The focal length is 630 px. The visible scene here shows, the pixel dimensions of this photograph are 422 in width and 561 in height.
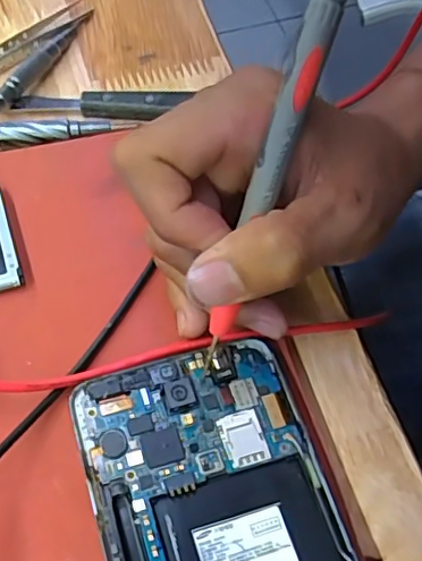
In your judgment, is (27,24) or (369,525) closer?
(369,525)

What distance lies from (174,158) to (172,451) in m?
0.100

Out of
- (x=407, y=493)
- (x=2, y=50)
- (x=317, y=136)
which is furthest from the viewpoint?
(x=2, y=50)

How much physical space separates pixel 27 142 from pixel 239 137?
0.442 feet

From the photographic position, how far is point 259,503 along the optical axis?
0.703 ft

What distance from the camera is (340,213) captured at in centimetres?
19.8

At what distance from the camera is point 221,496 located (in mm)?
214

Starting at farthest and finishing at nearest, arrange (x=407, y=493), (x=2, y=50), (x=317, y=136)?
(x=2, y=50)
(x=407, y=493)
(x=317, y=136)

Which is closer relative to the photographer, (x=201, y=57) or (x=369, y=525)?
(x=369, y=525)

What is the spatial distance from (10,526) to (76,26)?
251mm

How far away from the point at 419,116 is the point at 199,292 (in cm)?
13.1

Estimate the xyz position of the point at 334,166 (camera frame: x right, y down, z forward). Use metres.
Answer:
(0.039, -0.036, 0.207)

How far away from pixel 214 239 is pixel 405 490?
0.116 m

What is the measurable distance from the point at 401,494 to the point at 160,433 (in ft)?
0.292

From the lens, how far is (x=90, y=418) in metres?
0.220

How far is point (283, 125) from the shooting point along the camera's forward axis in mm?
189

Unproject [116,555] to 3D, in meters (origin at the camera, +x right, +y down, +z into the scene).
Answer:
(-0.031, 0.090, 0.200)

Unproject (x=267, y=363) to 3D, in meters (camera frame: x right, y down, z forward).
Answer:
(0.020, 0.031, 0.237)

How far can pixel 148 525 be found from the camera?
0.670 feet

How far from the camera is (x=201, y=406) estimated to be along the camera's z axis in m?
0.225

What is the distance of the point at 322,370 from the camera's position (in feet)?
0.822

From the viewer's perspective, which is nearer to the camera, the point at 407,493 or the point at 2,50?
the point at 407,493

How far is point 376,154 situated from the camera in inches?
8.63
